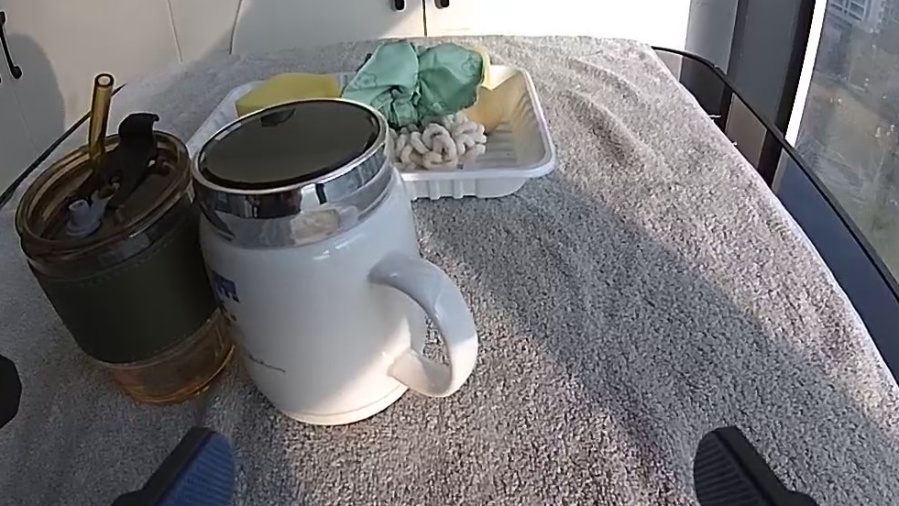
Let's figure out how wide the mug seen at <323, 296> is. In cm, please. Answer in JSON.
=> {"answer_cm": 8.0}
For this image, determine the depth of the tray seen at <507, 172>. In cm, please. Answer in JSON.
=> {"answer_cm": 34.2}
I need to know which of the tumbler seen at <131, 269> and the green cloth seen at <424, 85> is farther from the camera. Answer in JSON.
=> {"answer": "green cloth"}
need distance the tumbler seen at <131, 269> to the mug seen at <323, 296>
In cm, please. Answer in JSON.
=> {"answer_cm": 8.1}
